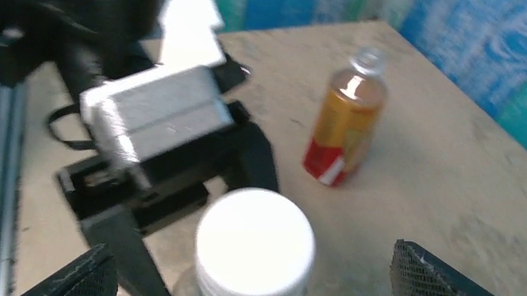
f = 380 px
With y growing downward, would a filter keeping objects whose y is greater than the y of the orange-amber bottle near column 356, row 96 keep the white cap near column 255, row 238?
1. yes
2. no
1
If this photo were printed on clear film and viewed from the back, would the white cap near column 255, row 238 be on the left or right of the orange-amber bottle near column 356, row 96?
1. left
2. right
2
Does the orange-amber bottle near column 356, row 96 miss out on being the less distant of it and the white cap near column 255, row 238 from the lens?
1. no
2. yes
2
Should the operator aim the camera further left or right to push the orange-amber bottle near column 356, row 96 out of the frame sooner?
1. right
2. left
2
